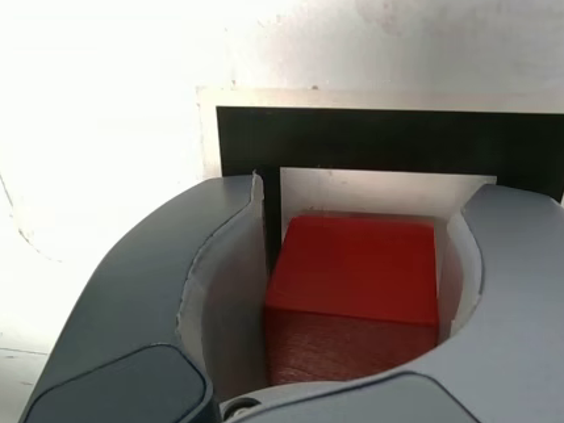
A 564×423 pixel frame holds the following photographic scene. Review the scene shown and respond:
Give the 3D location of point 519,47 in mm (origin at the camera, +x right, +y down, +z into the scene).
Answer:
(58, -40, 129)

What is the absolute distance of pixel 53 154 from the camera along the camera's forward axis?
16.4cm

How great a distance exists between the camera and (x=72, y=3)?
13.9 centimetres

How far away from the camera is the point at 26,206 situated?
0.176 meters

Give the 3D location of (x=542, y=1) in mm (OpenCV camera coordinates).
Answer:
(61, -49, 123)

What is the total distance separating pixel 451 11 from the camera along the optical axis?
0.416ft

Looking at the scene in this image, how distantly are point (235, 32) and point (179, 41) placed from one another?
0.053 ft

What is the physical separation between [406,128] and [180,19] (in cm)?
6.8

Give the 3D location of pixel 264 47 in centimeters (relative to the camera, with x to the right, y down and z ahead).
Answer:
(-0.5, -4.3, 13.8)

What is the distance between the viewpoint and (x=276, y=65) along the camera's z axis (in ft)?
0.457

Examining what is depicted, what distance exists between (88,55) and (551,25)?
12.1 cm

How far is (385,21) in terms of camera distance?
130 mm

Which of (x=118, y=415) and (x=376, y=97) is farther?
(x=376, y=97)

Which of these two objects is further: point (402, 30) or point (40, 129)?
point (40, 129)

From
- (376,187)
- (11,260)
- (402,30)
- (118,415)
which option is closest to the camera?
(118,415)

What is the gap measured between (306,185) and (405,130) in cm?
3.3

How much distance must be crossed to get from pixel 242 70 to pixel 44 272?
0.367ft

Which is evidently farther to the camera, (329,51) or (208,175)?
(208,175)

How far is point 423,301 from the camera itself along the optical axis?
0.393 feet

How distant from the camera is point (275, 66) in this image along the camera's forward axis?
5.49 inches

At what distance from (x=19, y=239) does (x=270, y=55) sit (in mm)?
116

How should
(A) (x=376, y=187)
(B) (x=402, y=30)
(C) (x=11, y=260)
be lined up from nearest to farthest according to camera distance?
(B) (x=402, y=30) → (A) (x=376, y=187) → (C) (x=11, y=260)

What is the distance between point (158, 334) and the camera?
75 mm
